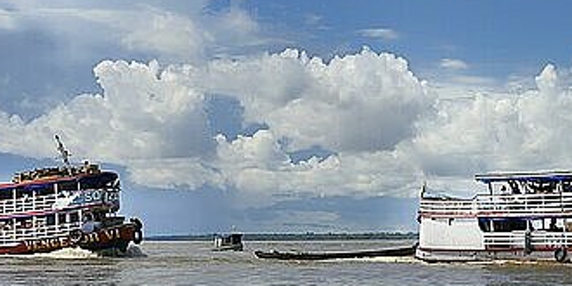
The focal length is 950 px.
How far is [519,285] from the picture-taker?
108 feet

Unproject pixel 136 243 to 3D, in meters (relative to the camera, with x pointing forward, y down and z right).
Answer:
(60.88, 6.29, -9.34)

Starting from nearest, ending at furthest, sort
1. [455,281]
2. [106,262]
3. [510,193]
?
[455,281], [510,193], [106,262]

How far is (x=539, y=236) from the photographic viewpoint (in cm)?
4336

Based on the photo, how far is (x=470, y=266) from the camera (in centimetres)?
4435

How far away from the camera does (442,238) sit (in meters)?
46.3

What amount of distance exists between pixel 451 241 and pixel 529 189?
181 inches

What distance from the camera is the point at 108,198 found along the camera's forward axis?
2334 inches

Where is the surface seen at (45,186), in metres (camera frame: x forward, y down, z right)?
(59.92, 2.64, -14.65)

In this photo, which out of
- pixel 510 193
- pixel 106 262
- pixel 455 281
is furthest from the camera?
pixel 106 262

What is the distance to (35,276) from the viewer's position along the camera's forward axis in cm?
4355

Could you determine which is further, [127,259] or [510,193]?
[127,259]

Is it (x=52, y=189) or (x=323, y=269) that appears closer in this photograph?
(x=323, y=269)

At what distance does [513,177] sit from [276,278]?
12.3 metres

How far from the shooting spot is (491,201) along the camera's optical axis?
1757 inches

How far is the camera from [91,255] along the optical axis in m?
57.8

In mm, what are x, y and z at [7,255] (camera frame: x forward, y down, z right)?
(61542, 7043, -17354)

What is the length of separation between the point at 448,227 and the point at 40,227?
87.9 ft

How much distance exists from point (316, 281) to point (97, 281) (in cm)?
880

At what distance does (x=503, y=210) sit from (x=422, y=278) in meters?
7.95

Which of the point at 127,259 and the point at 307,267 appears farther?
the point at 127,259

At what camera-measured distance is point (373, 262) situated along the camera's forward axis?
53.4 metres

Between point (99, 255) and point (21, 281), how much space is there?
17.9m
